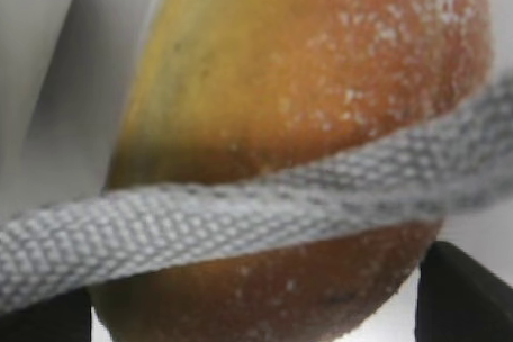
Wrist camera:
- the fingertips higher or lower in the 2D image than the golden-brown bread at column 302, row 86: lower
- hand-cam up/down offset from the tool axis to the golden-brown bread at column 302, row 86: 5 centimetres up
